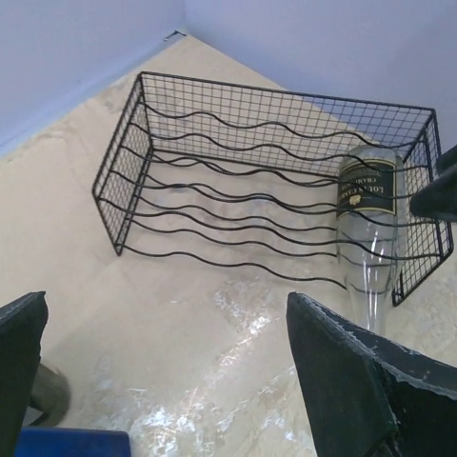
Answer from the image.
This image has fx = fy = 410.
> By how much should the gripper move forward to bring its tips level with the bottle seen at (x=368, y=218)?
257 millimeters.
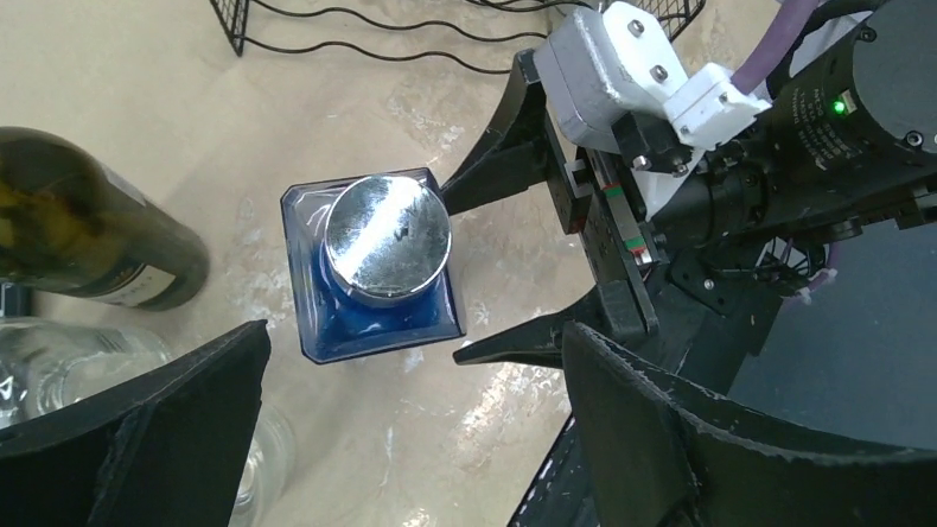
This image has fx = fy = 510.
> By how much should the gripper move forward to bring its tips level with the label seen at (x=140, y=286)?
111 millimeters.
